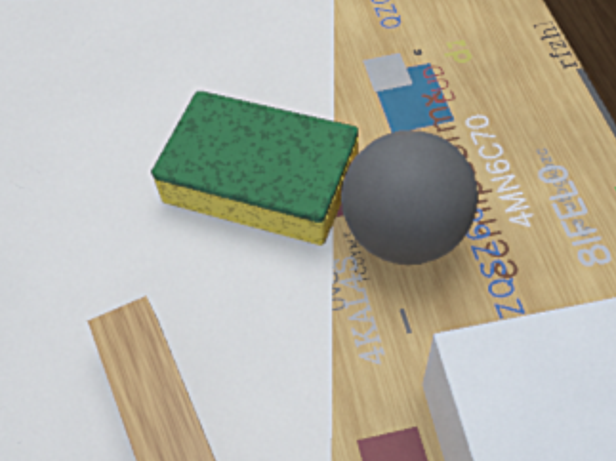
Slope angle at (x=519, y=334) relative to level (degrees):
0
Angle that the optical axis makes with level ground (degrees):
57
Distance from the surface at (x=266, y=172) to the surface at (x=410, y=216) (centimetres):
8.8
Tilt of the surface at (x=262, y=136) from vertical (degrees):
90
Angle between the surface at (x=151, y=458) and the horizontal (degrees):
0
